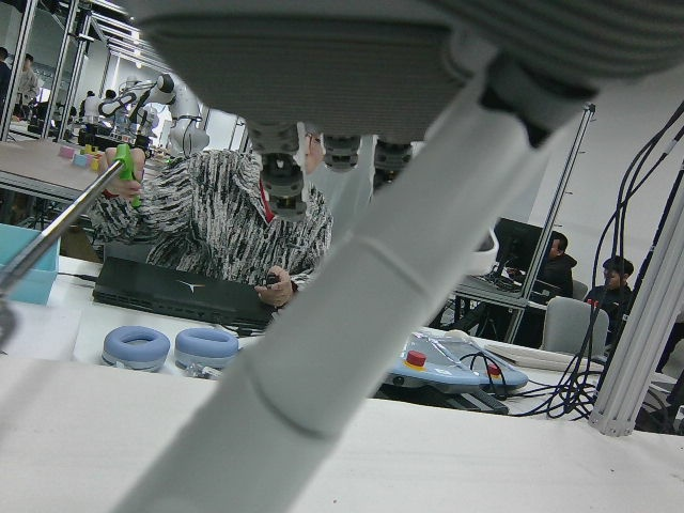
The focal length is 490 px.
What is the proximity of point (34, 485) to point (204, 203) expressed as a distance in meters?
0.90

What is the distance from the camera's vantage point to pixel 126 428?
1.363ft

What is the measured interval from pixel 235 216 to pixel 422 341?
20.87 inches

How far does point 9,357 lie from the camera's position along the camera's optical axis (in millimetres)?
467

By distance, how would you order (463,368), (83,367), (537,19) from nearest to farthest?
1. (537,19)
2. (83,367)
3. (463,368)

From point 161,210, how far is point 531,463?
2.975ft

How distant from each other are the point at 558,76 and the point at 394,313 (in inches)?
1.63

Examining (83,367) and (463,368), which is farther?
(463,368)

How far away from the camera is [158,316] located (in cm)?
90.3

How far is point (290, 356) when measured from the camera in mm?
72

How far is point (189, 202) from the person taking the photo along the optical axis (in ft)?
3.81

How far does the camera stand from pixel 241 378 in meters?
0.07

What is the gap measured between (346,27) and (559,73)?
34mm

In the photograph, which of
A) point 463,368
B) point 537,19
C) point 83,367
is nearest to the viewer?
point 537,19

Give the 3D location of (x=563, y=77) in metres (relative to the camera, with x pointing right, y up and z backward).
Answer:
(0.031, 0.025, -0.071)

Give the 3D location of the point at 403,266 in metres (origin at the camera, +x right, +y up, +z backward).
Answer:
(0.009, -0.002, -0.072)

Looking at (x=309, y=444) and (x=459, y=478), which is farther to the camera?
(x=459, y=478)

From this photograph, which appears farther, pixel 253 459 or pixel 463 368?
pixel 463 368

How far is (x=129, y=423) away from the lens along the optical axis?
422 mm

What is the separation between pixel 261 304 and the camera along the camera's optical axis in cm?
106.7

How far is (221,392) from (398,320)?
2.9cm

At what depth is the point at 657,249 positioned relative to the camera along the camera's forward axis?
74.4 cm

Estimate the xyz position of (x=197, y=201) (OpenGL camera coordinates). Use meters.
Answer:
(-0.348, 0.126, -1.172)
